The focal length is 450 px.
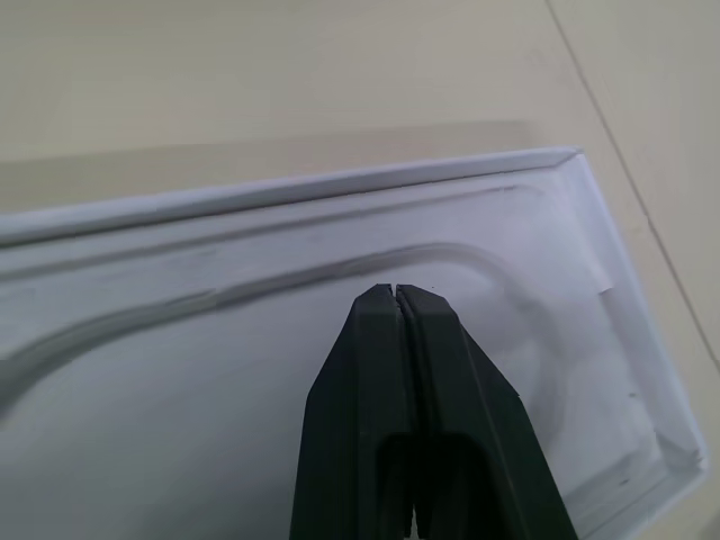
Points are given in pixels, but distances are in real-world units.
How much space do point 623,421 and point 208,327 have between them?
11.3cm

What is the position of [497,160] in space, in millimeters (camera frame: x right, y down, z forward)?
(42, -32, 128)

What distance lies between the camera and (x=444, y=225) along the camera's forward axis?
118 millimetres

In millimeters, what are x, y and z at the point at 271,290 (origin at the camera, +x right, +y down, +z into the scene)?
(-17, 4, 93)

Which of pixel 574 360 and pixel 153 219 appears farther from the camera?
pixel 574 360

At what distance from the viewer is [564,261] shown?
0.429 ft

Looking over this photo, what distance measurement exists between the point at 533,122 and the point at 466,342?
4.83 inches

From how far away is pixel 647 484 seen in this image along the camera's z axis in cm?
11.8

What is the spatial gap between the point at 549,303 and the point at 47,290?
0.393 feet

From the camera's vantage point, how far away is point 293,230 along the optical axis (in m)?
0.099

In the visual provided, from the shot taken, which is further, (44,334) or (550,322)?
(550,322)

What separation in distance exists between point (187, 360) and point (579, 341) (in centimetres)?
10.4

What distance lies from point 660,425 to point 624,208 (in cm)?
8.6

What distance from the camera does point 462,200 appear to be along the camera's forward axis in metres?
0.123

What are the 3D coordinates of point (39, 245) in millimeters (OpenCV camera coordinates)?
(-59, -4, 82)

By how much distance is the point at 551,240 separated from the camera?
0.433 feet

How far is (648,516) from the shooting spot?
0.375 feet

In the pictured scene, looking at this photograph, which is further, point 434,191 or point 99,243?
point 434,191

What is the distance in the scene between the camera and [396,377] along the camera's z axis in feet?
0.211

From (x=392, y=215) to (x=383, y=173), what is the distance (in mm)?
11

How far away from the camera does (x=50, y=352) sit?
0.078 meters
